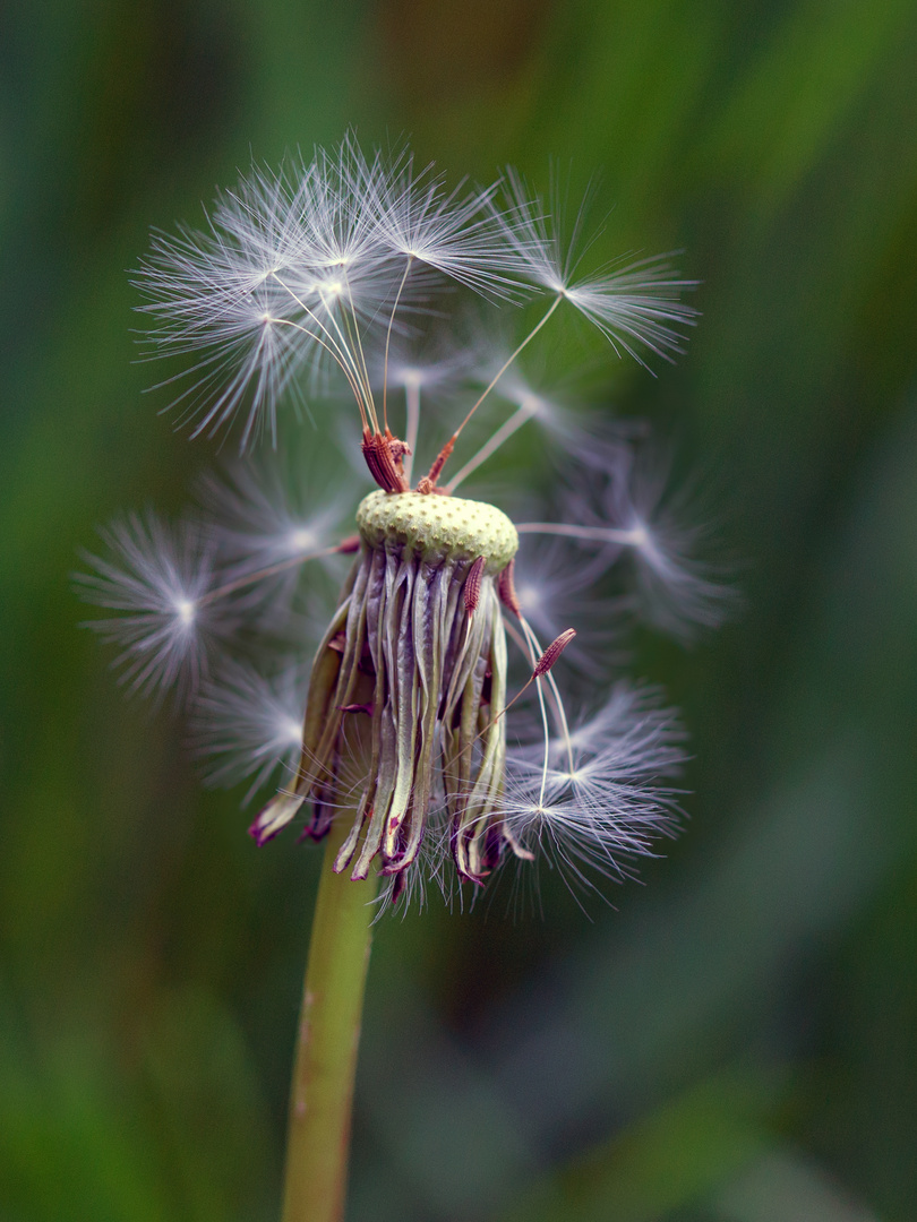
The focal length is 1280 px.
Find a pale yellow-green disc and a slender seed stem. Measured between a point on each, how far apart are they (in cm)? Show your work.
Pale yellow-green disc: pixel (439, 527), depth ≈ 6.1 cm
Slender seed stem: pixel (488, 388), depth ≈ 6.9 cm
Difference in the image plane ≈ 0.8 cm
Depth difference = 6.9 - 6.1 = 0.8 cm
Distance = √(difference in the image plane² + depth difference²) = √(0.8² + 0.8²) = 1.1 cm
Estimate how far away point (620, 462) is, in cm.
10.3
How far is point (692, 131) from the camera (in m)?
0.099
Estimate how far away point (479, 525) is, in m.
0.062
